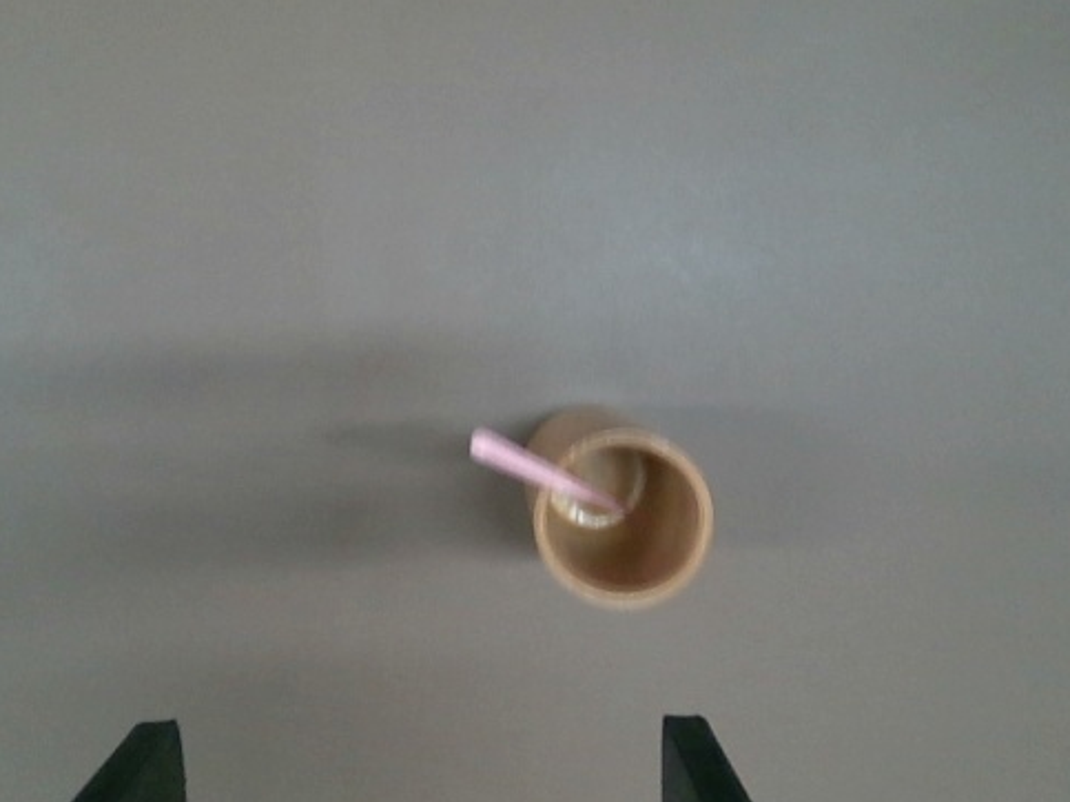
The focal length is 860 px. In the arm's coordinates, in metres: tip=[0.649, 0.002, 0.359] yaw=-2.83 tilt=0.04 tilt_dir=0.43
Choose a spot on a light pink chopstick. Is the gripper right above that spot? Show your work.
Light pink chopstick: pixel (532, 470)
Spot straight below the gripper: (479, 453)
Error right in the picture ≈ 0.026 m
Error up in the picture ≈ 0.017 m
Picture right, in the arm's axes = (cos(yaw), sin(yaw)) = (cos(-2.83), sin(-2.83)) = (-0.952, -0.307)
Picture up, in the arm's axes = (-sin(yaw), cos(yaw)) = (0.307, -0.952)
Move = error right * picture right + error up * picture up = 0.026 * (-0.952, -0.307) + 0.017 * (0.307, -0.952) = (-0.020, -0.024) m
Target = tip + move = (0.649, 0.002) + (-0.020, -0.024) = (0.629, -0.022) m
Distance to move = sqrt((-0.020)^2 + (-0.024)^2) = 0.031 m
Lined up (within 0.02 m)? 0.031 >= 0.02, so no
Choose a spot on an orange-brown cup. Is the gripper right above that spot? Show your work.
Orange-brown cup: pixel (628, 526)
Spot straight below the gripper: (479, 453)
Error right in the picture ≈ 0.084 m
Error up in the picture ≈ -0.037 m
Picture right, in the arm's axes = (cos(yaw), sin(yaw)) = (cos(-2.83), sin(-2.83)) = (-0.952, -0.307)
Picture up, in the arm's axes = (-sin(yaw), cos(yaw)) = (0.307, -0.952)
Move = error right * picture right + error up * picture up = 0.084 * (-0.952, -0.307) + (-0.037) * (0.307, -0.952) = (-0.091, 0.009) m
Target = tip + move = (0.649, 0.002) + (-0.091, 0.009) = (0.558, 0.011) m
Distance to move = sqrt((-0.091)^2 + 0.009^2) = 0.091 m
Lined up (within 0.02 m)? 0.091 >= 0.02, so no
